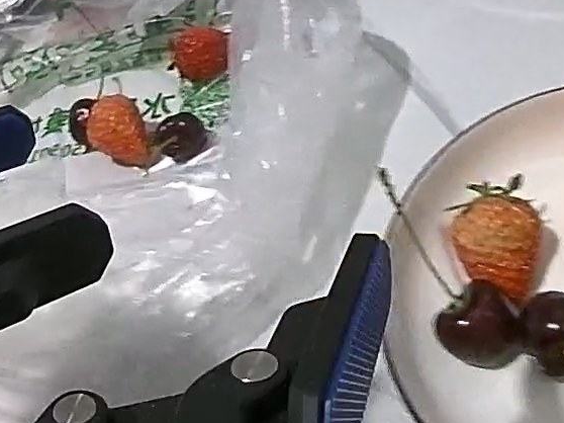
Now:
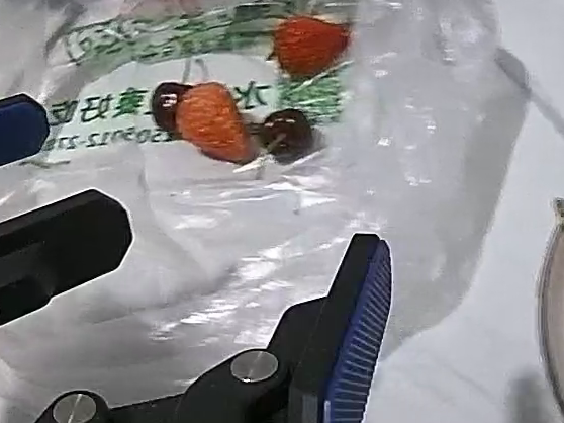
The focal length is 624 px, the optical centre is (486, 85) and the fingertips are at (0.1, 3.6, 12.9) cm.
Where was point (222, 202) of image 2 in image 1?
[126, 204]
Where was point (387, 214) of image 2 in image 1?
[256, 201]
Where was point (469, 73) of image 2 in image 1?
[331, 63]
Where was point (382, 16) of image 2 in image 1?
[253, 18]
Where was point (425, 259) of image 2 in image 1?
[297, 240]
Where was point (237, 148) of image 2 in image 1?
[138, 153]
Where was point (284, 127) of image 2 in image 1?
[176, 129]
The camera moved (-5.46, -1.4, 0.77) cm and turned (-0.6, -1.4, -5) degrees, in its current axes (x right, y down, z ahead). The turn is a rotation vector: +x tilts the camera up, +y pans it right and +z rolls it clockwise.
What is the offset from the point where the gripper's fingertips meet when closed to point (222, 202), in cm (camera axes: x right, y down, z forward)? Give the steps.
Same point in image 1: (126, 204)
Lens distortion: too large to triangulate
Depth by eye ≈ 27.2 cm
Right of the camera ≈ -12.4 cm
Down from the camera ≈ 5.5 cm
Offset = (right, down, depth) − fingertips = (-12.4, 5.5, 27.2) − (0.1, 3.6, 12.9) = (-12.5, 1.9, 14.3) cm
Would closing now pinch that exact spot? no
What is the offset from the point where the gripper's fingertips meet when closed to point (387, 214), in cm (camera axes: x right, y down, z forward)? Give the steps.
Same point in image 1: (256, 201)
Lens distortion: too large to triangulate
Depth by eye ≈ 22.1 cm
Right of the camera ≈ -3.6 cm
Down from the camera ≈ 4.7 cm
Offset = (right, down, depth) − fingertips = (-3.6, 4.7, 22.1) − (0.1, 3.6, 12.9) = (-3.7, 1.1, 9.2) cm
Would closing now pinch that exact spot? no
